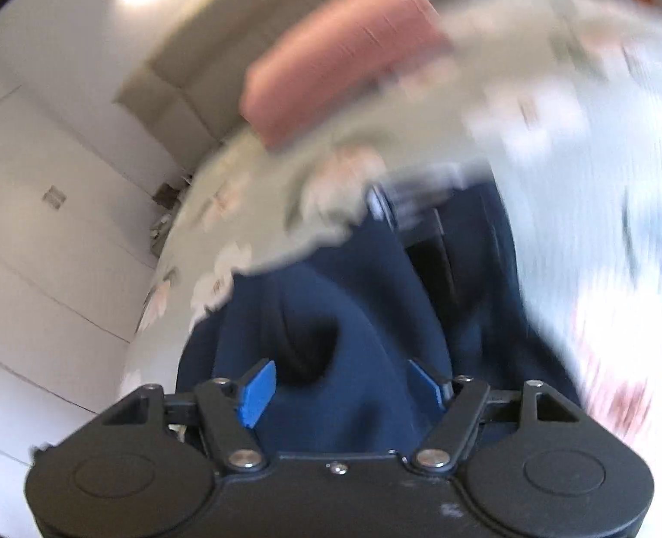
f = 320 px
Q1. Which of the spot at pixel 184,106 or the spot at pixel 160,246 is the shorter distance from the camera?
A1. spot at pixel 184,106

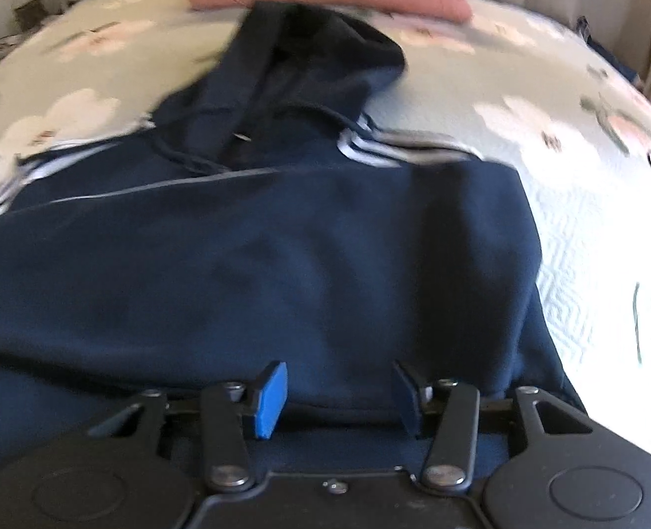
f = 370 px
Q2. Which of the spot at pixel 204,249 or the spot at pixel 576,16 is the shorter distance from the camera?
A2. spot at pixel 204,249

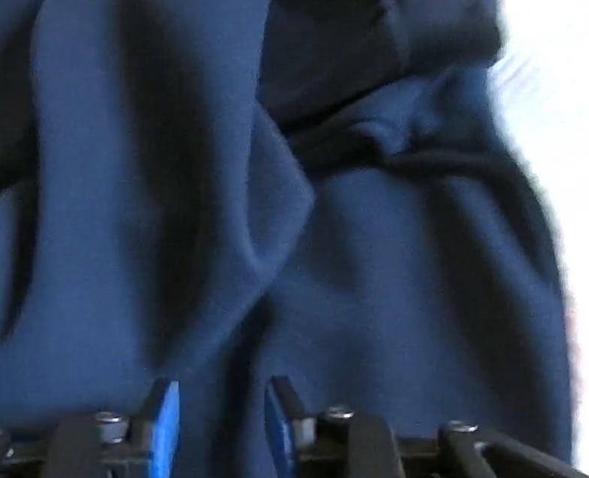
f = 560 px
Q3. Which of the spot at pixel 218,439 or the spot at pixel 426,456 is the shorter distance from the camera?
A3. spot at pixel 426,456

